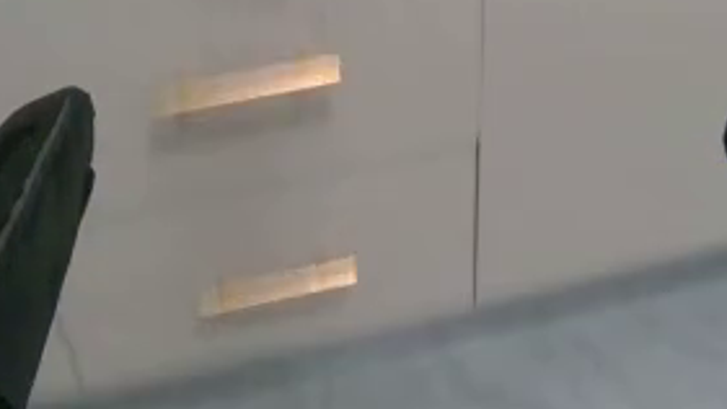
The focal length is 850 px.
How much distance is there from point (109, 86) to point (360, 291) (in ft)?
1.161

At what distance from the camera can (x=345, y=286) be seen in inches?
33.74

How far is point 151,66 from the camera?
2.125ft

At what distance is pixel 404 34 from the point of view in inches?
27.28

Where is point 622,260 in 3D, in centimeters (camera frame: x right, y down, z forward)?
(29.3, 6.2, 97.0)

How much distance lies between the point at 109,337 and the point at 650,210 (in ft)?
1.894

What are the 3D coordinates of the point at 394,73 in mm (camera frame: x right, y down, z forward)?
(26, -112, 715)

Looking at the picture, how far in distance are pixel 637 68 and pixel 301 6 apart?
0.335 m

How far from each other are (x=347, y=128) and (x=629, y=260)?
414 millimetres

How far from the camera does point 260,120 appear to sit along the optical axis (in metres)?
0.710

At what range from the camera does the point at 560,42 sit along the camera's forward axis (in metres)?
0.743

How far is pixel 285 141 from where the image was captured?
0.732 m

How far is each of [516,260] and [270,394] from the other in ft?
0.981

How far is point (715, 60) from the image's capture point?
808 millimetres

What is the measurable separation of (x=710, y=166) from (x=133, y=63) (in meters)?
0.608

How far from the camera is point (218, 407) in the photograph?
3.005 feet

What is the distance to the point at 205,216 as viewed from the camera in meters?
0.759

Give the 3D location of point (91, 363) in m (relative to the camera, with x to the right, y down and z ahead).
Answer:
(-0.267, 0.155, 0.842)
